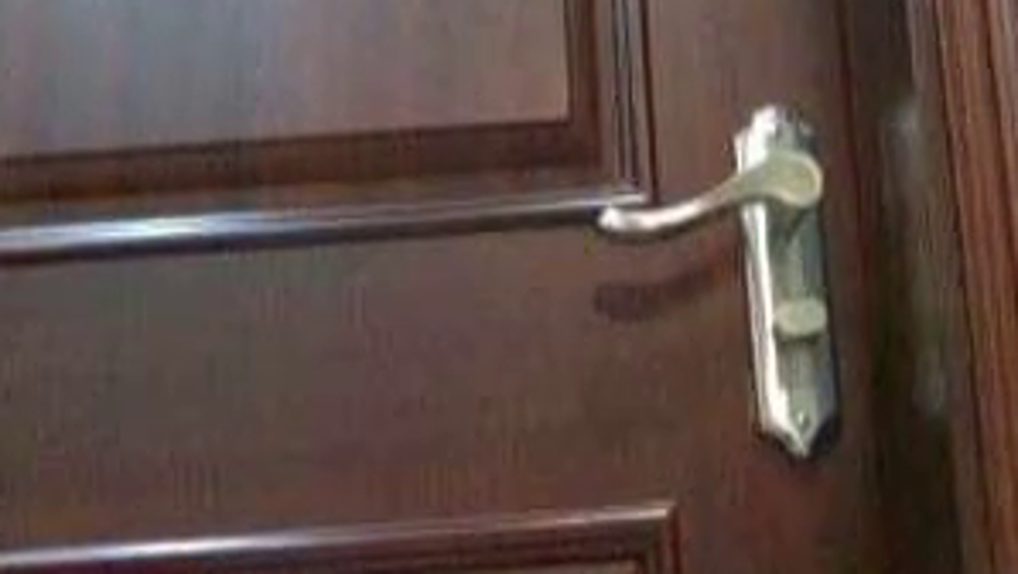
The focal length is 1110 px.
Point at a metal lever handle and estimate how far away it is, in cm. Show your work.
Pixel: (783, 179)
Edges: (600, 217), (821, 174)
Size in the image = √((821 - 600)² + (217 - 174)²) = 225 px
Actual size ≈ 11.5 cm
Depth = focal length · actual size / size in the image = 1110 · 11.5 / 225 = 56.7 cm
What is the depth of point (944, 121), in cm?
54.5
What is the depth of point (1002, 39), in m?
0.532
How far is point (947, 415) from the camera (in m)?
0.541
